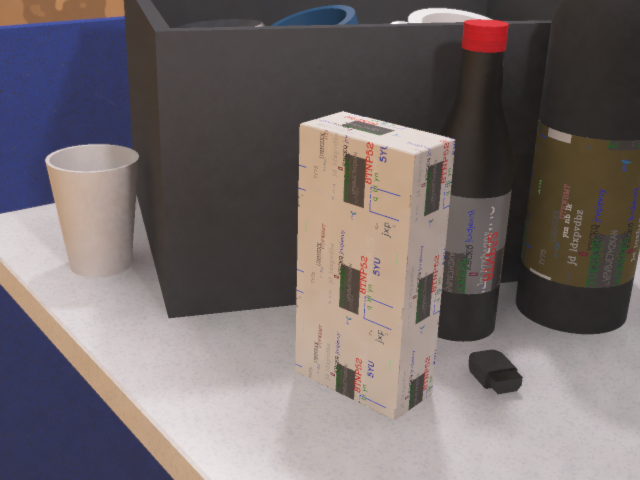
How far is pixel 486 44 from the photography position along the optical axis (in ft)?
1.93

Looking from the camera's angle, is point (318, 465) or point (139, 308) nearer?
point (318, 465)

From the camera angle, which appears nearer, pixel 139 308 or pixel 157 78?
pixel 157 78

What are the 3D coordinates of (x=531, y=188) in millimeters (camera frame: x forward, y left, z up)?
(677, -163, 40)

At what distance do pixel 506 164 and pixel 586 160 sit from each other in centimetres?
6.1

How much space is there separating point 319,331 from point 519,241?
239 mm

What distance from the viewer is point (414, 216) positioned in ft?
1.68

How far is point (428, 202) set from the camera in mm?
519

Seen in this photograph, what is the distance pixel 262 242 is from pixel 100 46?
546 mm

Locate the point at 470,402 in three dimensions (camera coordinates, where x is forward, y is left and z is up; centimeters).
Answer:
(58.6, -10.0, -10.8)

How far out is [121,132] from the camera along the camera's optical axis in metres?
1.16

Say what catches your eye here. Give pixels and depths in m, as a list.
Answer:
- cup (95, 206): 0.711 m
- plug (494, 371): 0.597 m

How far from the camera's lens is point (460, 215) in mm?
622

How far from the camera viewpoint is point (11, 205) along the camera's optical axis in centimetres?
110.7

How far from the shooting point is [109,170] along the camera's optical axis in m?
0.70

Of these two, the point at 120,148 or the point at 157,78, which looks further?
the point at 120,148

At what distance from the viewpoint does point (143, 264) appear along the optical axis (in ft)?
2.53

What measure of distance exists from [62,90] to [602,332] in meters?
0.73
